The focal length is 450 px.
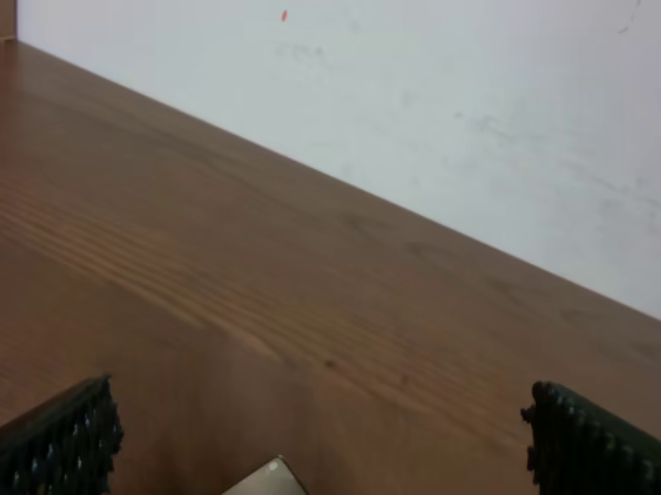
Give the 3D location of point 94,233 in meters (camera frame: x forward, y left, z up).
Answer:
(0.361, 0.190, 0.012)

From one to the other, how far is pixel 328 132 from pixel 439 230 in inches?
7.95

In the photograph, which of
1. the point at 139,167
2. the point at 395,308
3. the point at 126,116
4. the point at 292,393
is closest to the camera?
the point at 292,393

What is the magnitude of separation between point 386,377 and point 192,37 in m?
0.477

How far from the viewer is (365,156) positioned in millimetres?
602

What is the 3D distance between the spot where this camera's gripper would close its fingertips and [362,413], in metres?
0.233

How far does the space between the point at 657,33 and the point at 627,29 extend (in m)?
0.032

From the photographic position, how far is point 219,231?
0.426 metres

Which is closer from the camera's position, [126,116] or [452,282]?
[452,282]

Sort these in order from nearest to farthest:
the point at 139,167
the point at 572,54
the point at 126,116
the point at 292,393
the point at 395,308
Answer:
the point at 292,393 < the point at 395,308 < the point at 139,167 < the point at 572,54 < the point at 126,116

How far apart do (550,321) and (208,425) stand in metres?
0.419

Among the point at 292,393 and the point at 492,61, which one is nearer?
the point at 292,393

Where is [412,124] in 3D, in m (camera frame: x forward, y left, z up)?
(0.572, -0.105, 0.158)

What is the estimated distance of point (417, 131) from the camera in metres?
0.575

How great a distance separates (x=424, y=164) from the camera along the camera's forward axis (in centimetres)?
59.4

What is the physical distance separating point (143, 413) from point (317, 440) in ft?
0.346

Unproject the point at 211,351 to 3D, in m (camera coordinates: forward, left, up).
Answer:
(0.308, 0.082, -0.072)

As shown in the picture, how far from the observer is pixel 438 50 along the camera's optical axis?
0.526 meters

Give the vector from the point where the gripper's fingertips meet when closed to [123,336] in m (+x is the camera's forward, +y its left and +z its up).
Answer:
(0.197, 0.135, -0.024)

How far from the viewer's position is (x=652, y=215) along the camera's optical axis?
1.892 feet

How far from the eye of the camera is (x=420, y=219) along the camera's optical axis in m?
0.625

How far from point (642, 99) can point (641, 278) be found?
25.4 centimetres

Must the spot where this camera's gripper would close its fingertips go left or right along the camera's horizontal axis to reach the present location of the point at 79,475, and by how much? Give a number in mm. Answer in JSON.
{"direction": "left", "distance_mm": 47}

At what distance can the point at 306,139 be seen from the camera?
1.978ft

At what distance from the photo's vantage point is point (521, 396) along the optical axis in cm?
38.7

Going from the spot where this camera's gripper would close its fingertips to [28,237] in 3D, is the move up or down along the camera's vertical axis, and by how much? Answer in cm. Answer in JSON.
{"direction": "up", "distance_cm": 4.2}

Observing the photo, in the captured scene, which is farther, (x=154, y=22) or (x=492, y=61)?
(x=154, y=22)
